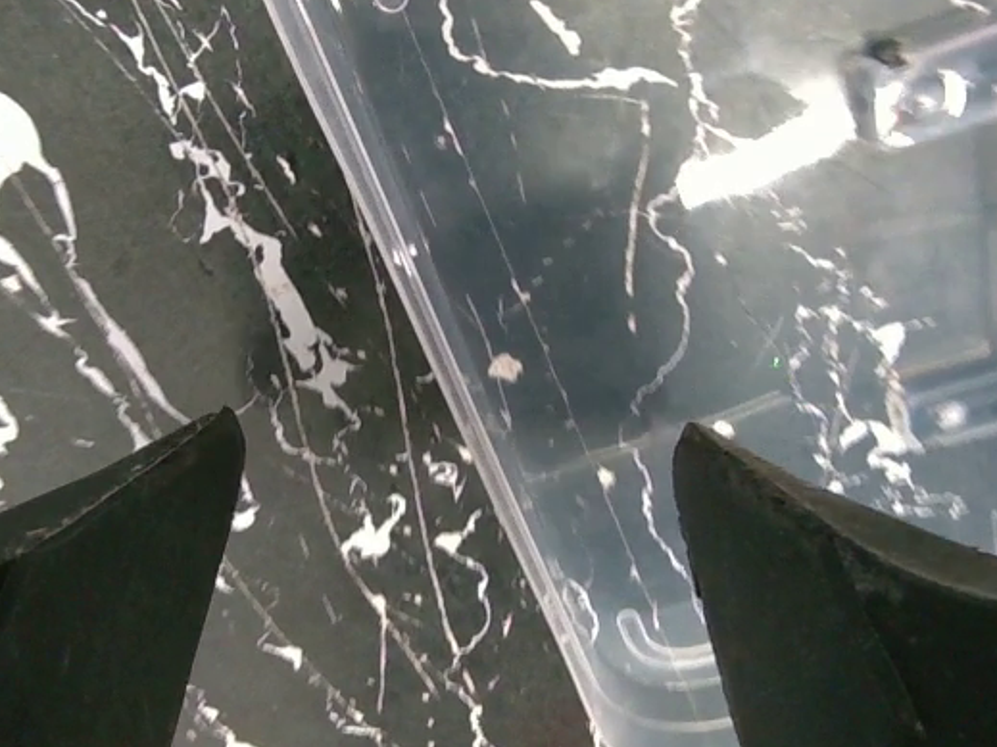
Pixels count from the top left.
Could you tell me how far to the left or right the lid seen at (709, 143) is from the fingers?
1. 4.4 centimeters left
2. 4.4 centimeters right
2

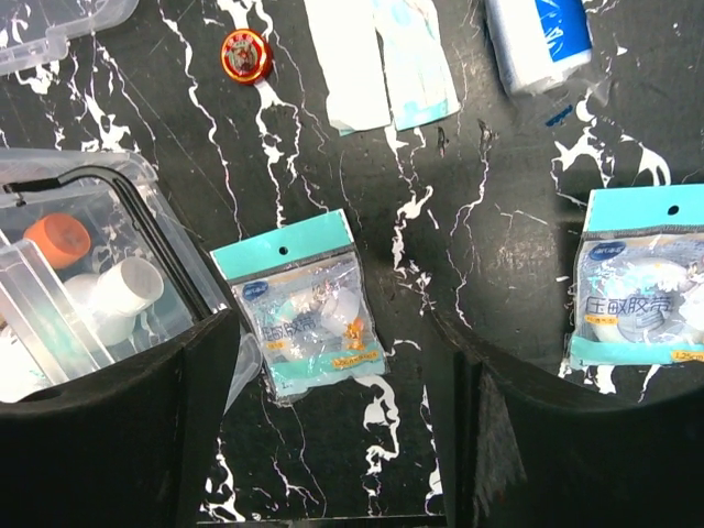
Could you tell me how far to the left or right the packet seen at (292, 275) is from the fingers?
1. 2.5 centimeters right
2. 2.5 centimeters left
2

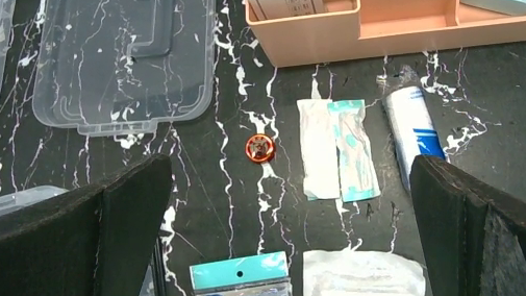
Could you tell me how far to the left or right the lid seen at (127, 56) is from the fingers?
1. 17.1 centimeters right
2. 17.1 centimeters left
2

